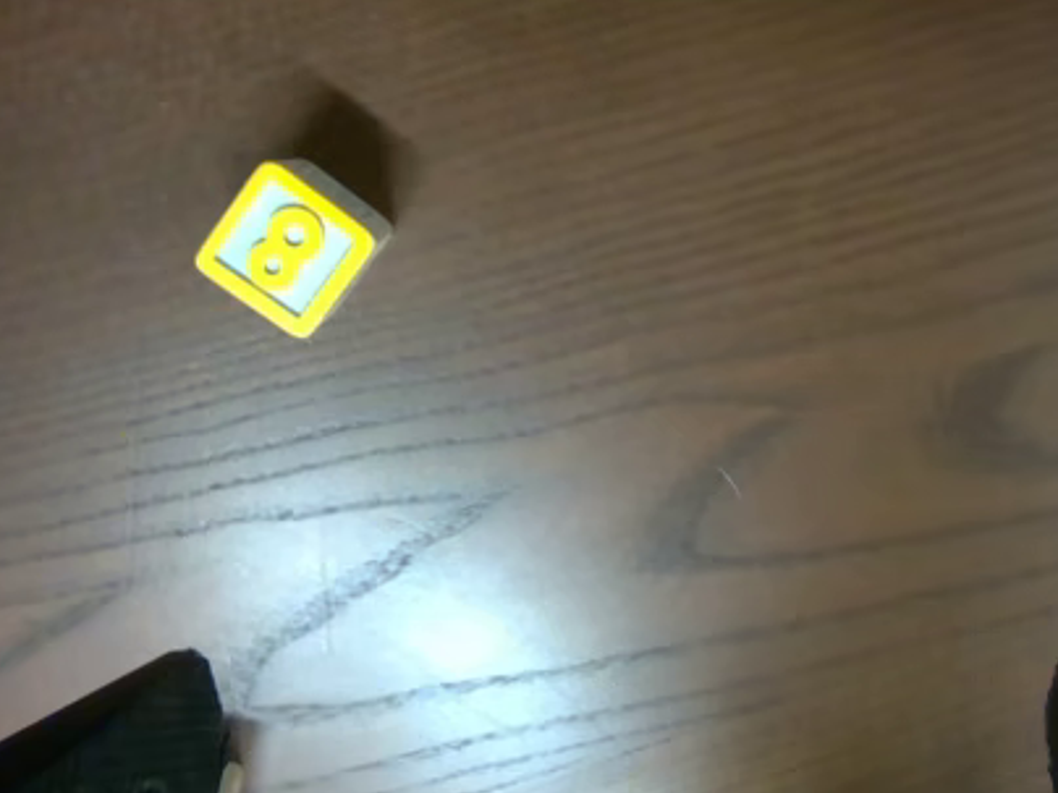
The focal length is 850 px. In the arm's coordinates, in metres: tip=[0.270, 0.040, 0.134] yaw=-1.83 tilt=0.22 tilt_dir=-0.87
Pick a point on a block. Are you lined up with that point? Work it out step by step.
Block: at (294, 244)
Spot straight below the gripper: (555, 396)
Offset right in the image ≈ -0.059 m
Offset up in the image ≈ 0.044 m
Image right, in the arm's axes = (cos(yaw), sin(yaw)) = (cos(-1.83), sin(-1.83)) = (-0.256, -0.967)
Image up, in the arm's axes = (-sin(yaw), cos(yaw)) = (0.967, -0.256)
Move = offset right * image right + offset up * image up = -0.059 * (-0.256, -0.967) + 0.044 * (0.967, -0.256) = (0.058, 0.046) m
Goal = tip + move = (0.270, 0.040) + (0.058, 0.046) = (0.328, 0.086) m
Distance to move = sqrt(0.058^2 + 0.046^2) = 0.074 m
Lined up (within 0.02 m)? 0.074 >= 0.02, so no
